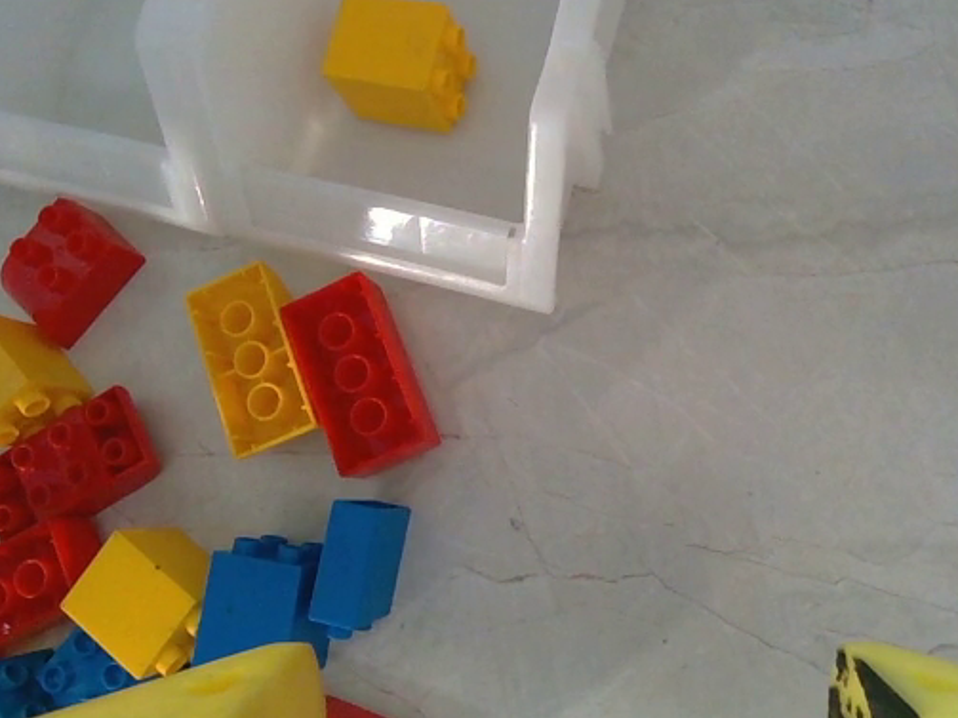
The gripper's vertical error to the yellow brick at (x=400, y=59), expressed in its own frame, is 6.5 centimeters up.
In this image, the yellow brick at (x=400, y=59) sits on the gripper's left.
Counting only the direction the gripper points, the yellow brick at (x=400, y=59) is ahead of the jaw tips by 20.7 centimeters.
